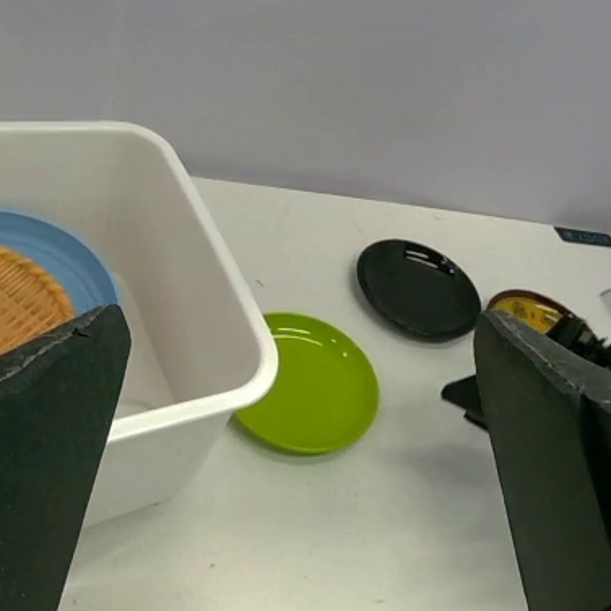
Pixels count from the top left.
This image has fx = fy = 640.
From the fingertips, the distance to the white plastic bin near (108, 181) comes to 41.8 centimeters.
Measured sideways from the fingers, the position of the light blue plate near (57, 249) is 19.5 centimeters to the left.
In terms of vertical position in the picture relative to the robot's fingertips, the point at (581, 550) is further down.
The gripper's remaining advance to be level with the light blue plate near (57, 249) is 22.3 centimeters.
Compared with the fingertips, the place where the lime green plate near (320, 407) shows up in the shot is lower.
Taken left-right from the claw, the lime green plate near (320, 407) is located 0.4 centimeters to the right.
